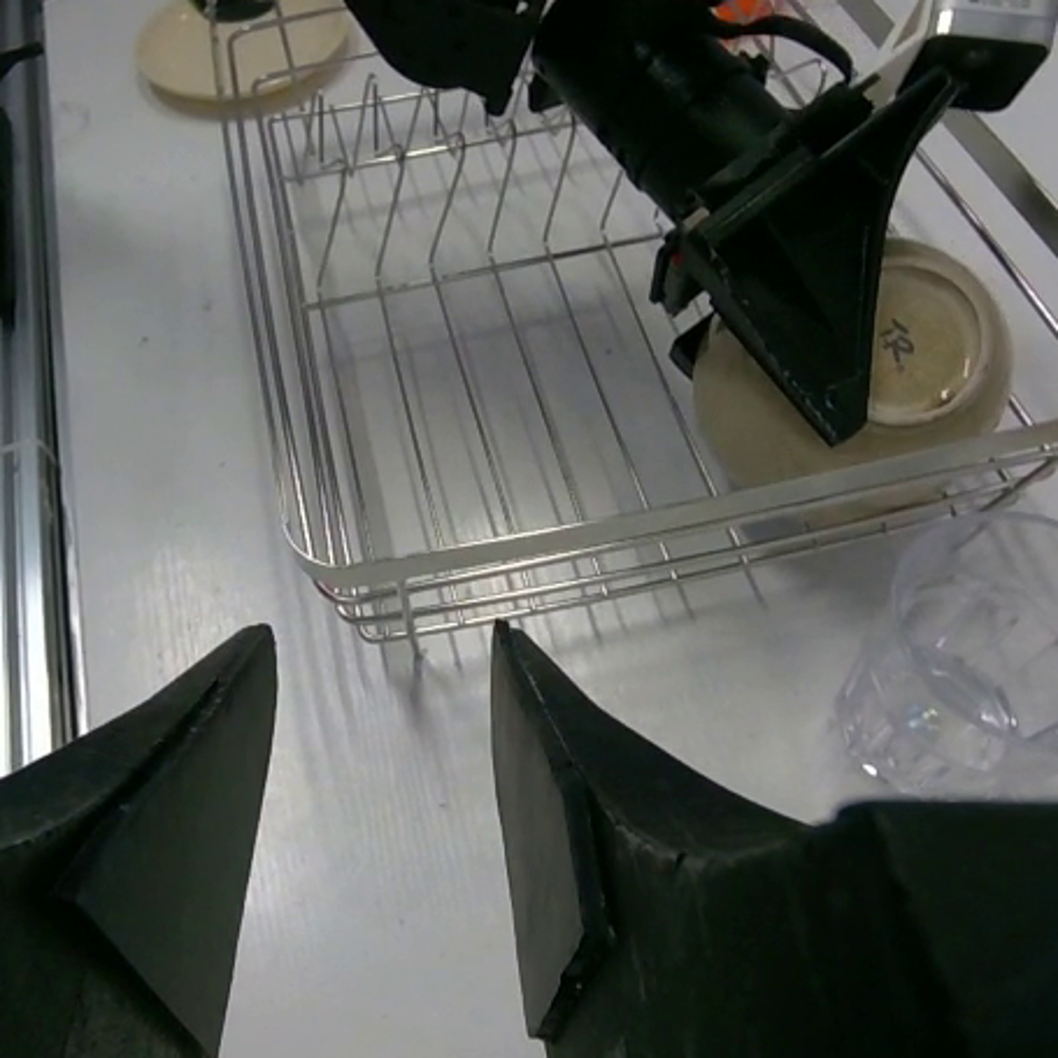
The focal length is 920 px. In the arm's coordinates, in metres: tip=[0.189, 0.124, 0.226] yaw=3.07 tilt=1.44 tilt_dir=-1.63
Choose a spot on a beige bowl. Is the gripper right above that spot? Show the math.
Beige bowl: pixel (942, 354)
Spot straight below the gripper: (455, 907)
Offset right in the picture ≈ 0.191 m
Offset up in the picture ≈ 0.178 m
Picture right, in the arm's axes = (cos(yaw), sin(yaw)) = (cos(3.07), sin(3.07)) = (-0.997, 0.072)
Picture up, in the arm's axes = (-sin(yaw), cos(yaw)) = (-0.072, -0.997)
Move = offset right * picture right + offset up * picture up = 0.191 * (-0.997, 0.072) + 0.178 * (-0.072, -0.997) = (-0.203, -0.164) m
Goal = tip + move = (0.189, 0.124) + (-0.203, -0.164) = (-0.014, -0.040) m
Distance to move = sqrt((-0.203)^2 + (-0.164)^2) = 0.261 m
Lined up (within 0.02 m)? 0.261 >= 0.02, so no
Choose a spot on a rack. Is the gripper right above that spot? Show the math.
Rack: pixel (494, 459)
Spot straight below the gripper: (455, 907)
Offset right in the picture ≈ 0.022 m
Offset up in the picture ≈ 0.203 m
Picture right, in the arm's axes = (cos(yaw), sin(yaw)) = (cos(3.07), sin(3.07)) = (-0.997, 0.072)
Picture up, in the arm's axes = (-sin(yaw), cos(yaw)) = (-0.072, -0.997)
Move = offset right * picture right + offset up * picture up = 0.022 * (-0.997, 0.072) + 0.203 * (-0.072, -0.997) = (-0.037, -0.201) m
Goal = tip + move = (0.189, 0.124) + (-0.037, -0.201) = (0.152, -0.077) m
Distance to move = sqrt((-0.037)^2 + (-0.201)^2) = 0.204 m
Lined up (within 0.02 m)? 0.204 >= 0.02, so no
